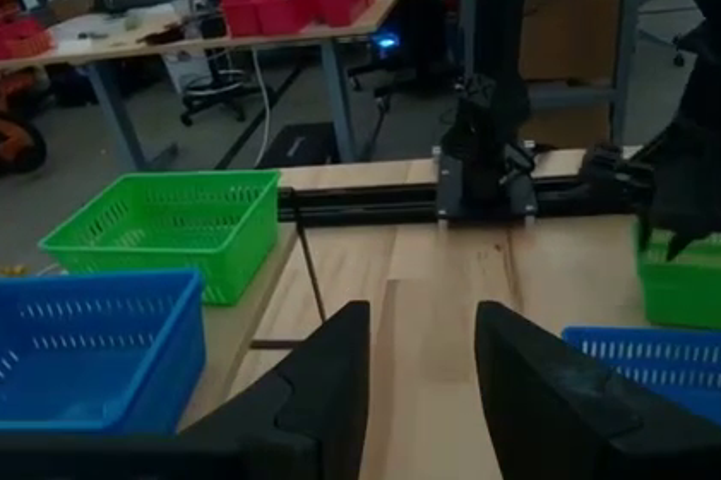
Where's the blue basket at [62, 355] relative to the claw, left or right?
Left.
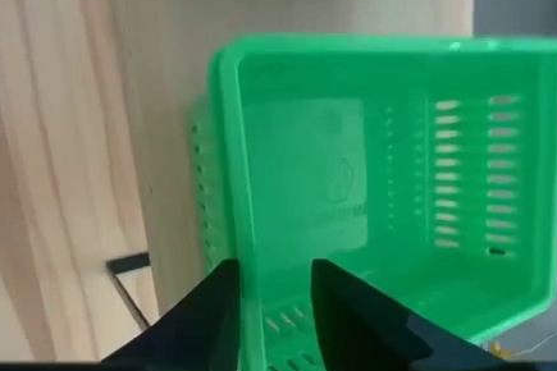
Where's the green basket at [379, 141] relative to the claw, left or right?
Right.
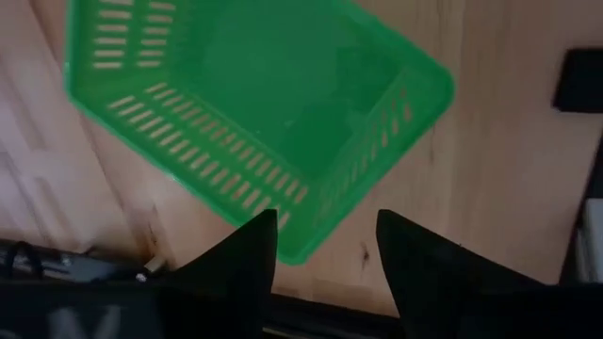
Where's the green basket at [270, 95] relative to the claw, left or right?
Left.
